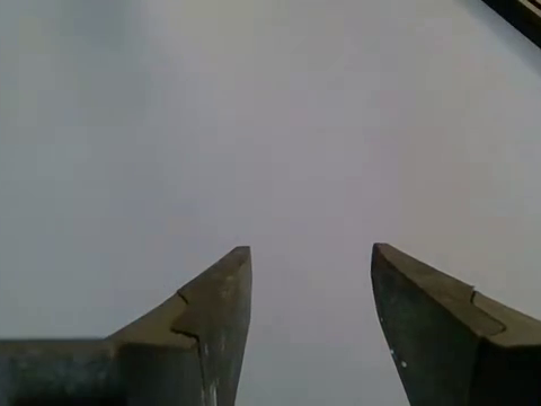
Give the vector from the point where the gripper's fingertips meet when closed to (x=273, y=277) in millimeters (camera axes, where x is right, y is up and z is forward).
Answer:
(-9, -28, 116)

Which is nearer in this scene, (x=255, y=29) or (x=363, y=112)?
(x=363, y=112)

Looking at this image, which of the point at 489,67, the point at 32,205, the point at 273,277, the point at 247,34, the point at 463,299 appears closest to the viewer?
the point at 463,299

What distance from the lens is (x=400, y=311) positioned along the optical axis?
8.4cm

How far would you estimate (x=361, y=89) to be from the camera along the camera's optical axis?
0.300 meters

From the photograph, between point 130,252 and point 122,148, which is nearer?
point 130,252

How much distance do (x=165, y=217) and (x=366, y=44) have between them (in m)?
0.233

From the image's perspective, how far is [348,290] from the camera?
21.9cm

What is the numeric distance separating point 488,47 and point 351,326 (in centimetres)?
27.5

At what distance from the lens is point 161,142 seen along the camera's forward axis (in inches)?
11.09

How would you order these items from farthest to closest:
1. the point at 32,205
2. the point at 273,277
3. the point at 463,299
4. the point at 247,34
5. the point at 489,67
the point at 247,34, the point at 489,67, the point at 32,205, the point at 273,277, the point at 463,299

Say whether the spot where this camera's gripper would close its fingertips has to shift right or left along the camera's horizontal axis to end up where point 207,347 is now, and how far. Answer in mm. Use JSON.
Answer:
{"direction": "left", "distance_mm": 22}

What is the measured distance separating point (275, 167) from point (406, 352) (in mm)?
194

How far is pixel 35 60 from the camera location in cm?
33.7

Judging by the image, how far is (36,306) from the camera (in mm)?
224

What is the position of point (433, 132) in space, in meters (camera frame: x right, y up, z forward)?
(0.123, 0.053, 0.275)

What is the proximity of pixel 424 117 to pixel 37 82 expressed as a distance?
1.087 ft

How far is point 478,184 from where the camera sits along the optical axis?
25.1 cm

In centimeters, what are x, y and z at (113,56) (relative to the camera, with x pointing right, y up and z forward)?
(-14.5, 13.4, 33.4)

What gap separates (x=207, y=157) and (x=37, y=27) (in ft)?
0.824

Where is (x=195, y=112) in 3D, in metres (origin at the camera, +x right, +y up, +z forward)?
(-0.061, 0.073, 0.295)

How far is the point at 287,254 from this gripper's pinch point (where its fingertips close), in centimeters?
12.4

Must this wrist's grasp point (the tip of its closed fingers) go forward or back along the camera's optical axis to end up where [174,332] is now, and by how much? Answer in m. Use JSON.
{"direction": "back", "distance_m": 0.049}

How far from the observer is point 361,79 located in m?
0.306

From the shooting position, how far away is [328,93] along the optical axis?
29.9 cm

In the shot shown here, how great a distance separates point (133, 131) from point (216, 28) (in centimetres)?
13.7

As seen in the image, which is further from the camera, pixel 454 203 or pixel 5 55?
pixel 5 55
